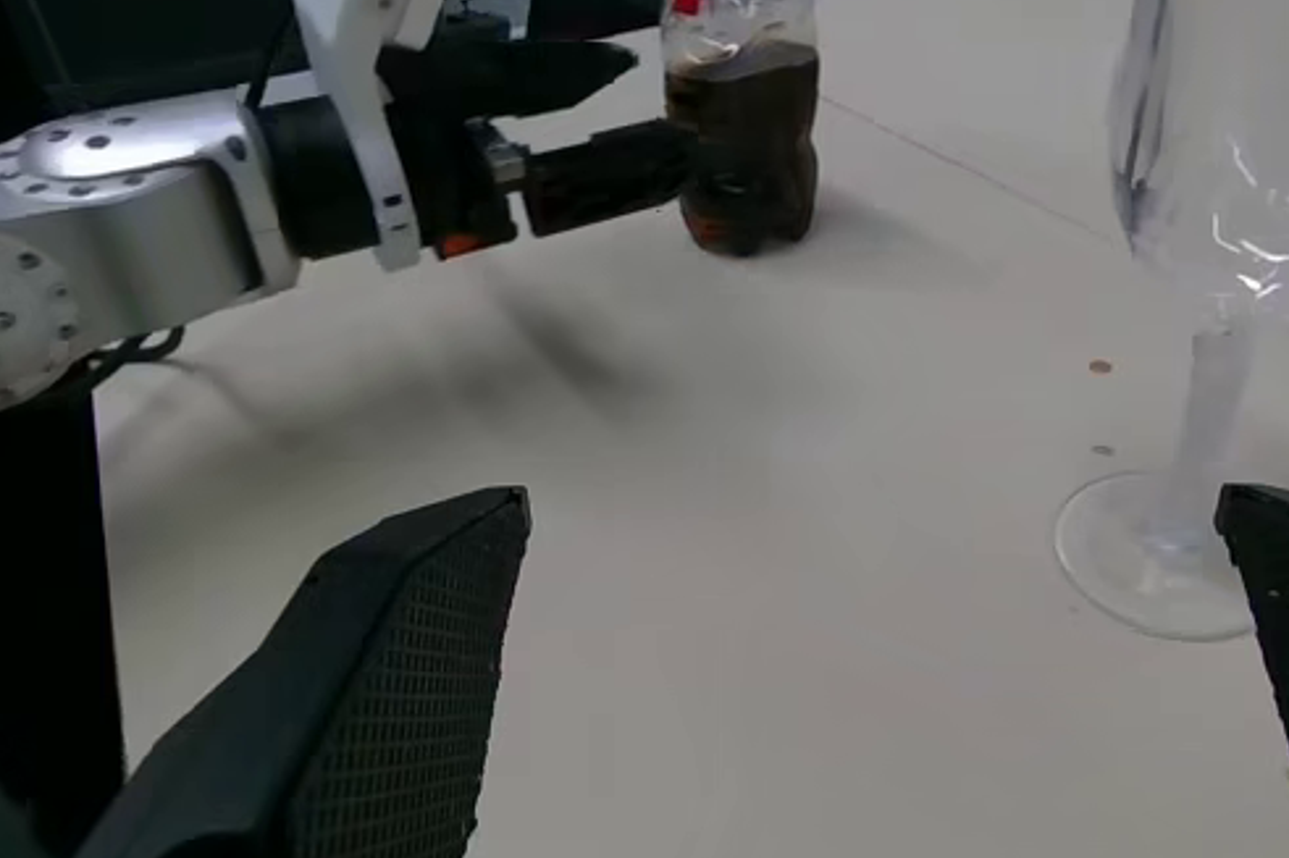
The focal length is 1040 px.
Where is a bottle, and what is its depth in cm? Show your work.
Position in the image: (739, 27)
Edge pixels: (664, 61), (816, 50)
Span in the image = sqrt((816 - 664)^2 + (61 - 50)^2) = 152 px
True span: about 5.9 cm
Depth = focal length * true span / span in the image = 1040 * 5.9 / 152 = 40.4 cm
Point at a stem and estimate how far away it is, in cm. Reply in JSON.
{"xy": [1222, 352], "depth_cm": 25.4}
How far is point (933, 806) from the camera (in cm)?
22.9
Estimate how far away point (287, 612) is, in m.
0.07
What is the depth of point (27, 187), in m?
0.28
